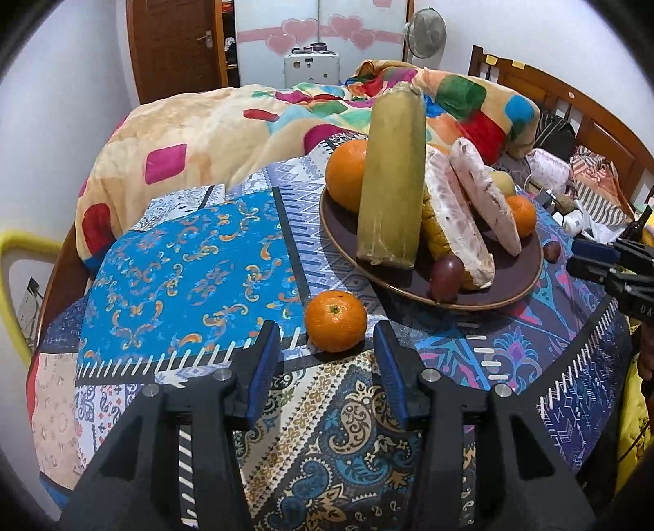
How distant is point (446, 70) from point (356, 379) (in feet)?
6.891

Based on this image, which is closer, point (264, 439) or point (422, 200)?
point (264, 439)

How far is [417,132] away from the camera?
0.121 meters

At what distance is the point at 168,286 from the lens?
0.165 metres

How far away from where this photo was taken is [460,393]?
0.067 meters

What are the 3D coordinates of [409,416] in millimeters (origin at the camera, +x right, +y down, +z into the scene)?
(24, 45, 62)

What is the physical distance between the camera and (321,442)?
10.0 cm

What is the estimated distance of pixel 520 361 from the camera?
0.117 meters

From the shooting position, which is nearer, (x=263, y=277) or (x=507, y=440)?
(x=507, y=440)

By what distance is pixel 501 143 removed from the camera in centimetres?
46.6

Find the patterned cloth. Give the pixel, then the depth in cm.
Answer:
(184, 270), 17.5 cm

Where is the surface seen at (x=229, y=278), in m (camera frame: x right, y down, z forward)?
(-0.071, 0.011, 0.170)

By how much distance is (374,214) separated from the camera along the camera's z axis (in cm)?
13.0

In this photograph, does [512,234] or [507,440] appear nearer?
[507,440]

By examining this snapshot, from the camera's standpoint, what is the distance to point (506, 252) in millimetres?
166

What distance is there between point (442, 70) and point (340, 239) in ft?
6.769

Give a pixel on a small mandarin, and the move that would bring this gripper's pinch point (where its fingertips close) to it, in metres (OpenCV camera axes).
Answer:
(336, 321), offset (0.004, -0.006, -0.009)

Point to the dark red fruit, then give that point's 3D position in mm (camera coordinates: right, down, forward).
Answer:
[446,273], at (63, 5, 124)

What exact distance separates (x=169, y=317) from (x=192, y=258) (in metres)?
0.055

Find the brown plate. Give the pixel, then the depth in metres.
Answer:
[511,286], 0.137 metres

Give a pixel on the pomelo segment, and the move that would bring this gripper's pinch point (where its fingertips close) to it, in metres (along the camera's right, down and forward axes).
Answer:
(458, 221), offset (0.080, -0.060, 0.007)

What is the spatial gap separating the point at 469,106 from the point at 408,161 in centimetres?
64.4
